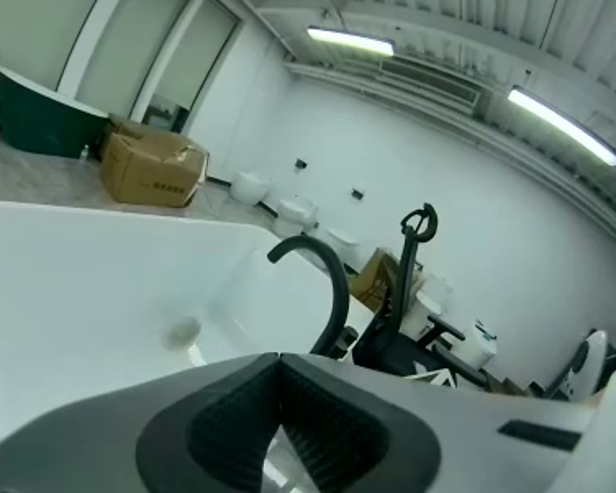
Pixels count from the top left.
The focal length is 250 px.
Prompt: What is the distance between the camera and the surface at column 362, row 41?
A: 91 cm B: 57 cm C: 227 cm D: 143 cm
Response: C

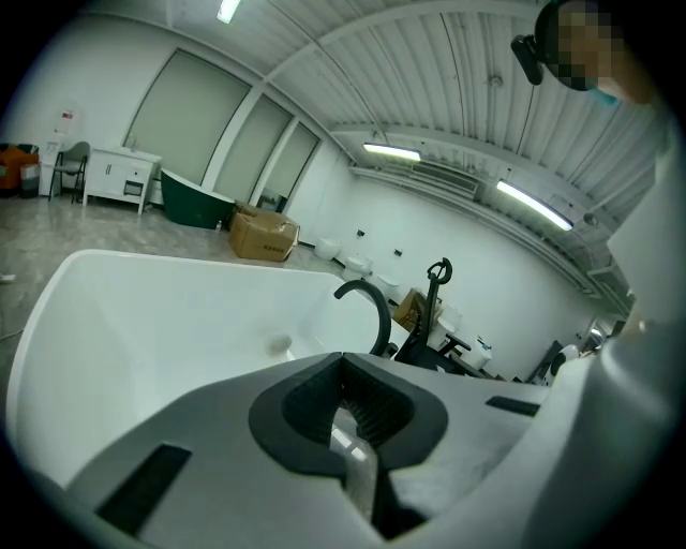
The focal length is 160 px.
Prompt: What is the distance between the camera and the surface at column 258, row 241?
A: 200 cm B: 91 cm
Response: A

